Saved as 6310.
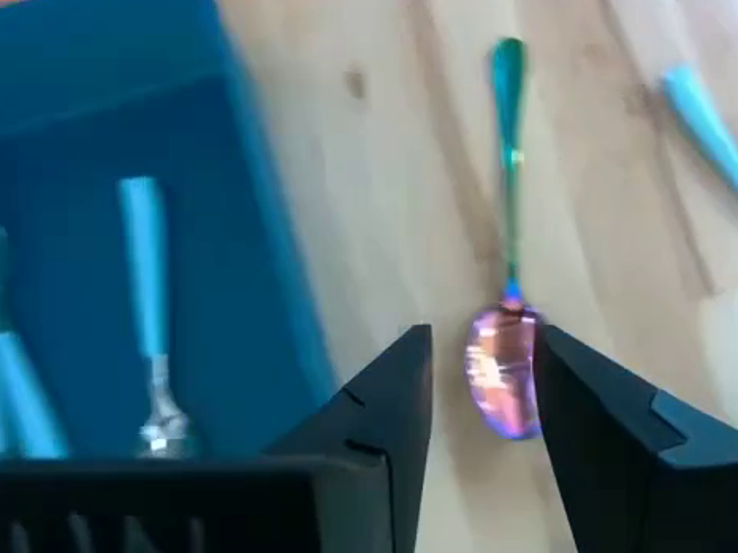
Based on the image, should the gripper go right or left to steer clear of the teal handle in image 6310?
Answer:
left
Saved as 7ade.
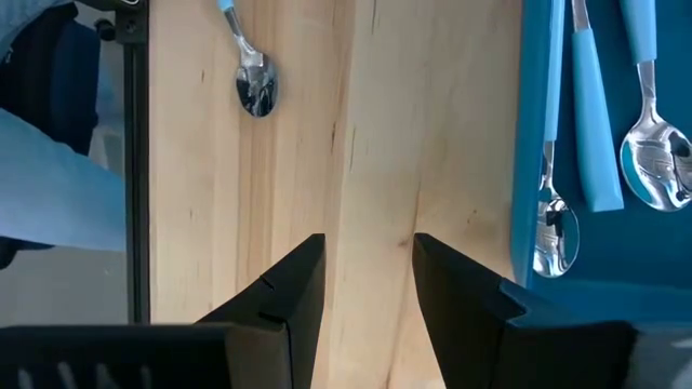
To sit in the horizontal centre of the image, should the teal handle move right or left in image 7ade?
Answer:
left
